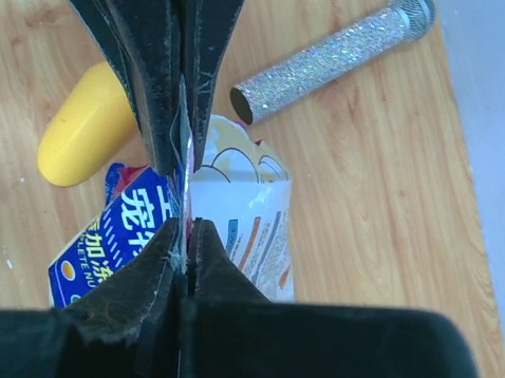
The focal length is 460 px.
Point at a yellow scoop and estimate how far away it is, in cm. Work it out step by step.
Location: (91, 127)
Edges: (60, 109), (117, 151)
Apparent size = √((117 - 60)² + (151 - 109)²) = 71 px
True size ≈ 5.8 cm
Distance from the camera = focal length × true size / apparent size = 460 × 5.8 / 71 = 37.6 cm
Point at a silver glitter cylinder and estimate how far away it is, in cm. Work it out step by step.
Location: (401, 21)
Edges: (325, 39), (343, 73)
Apparent size = √((343 - 325)² + (73 - 39)²) = 38 px
True size ≈ 3.6 cm
Distance from the camera = focal length × true size / apparent size = 460 × 3.6 / 38 = 43.6 cm
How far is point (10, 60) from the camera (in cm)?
37.9
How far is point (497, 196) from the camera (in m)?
0.491
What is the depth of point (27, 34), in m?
0.384
